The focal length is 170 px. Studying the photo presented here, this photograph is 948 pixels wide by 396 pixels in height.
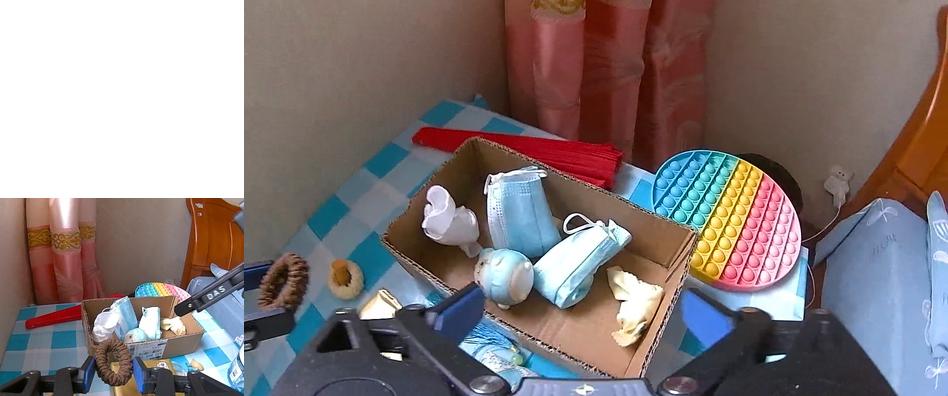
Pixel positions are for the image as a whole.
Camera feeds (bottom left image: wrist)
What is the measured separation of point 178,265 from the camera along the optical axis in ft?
4.224

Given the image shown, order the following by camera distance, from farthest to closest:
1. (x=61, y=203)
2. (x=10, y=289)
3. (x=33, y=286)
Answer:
(x=33, y=286) > (x=61, y=203) > (x=10, y=289)

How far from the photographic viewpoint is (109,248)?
3.656 feet

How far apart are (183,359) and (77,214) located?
0.462m

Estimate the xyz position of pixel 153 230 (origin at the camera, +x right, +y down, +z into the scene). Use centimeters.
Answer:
(22.0, -46.1, 111.8)

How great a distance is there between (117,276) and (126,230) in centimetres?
33.6

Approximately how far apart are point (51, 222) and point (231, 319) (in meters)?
0.896

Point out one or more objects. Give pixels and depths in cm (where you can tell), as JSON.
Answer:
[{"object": "corrugated cardboard box", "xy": [175, 348], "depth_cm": 31.3}, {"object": "ribbed brown scrunchie", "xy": [113, 362]}]

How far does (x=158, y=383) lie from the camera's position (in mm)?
81

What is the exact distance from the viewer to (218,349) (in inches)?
14.14

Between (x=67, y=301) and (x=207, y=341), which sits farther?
(x=67, y=301)

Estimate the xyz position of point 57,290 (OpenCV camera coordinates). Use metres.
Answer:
(-0.226, -0.027, 0.584)

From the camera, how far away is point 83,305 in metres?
0.346

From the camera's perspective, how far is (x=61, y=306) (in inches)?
18.49

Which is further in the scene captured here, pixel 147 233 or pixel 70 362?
pixel 147 233

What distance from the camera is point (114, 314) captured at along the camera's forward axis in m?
0.293

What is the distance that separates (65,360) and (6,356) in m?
0.134

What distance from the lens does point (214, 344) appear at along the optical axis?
0.376 metres
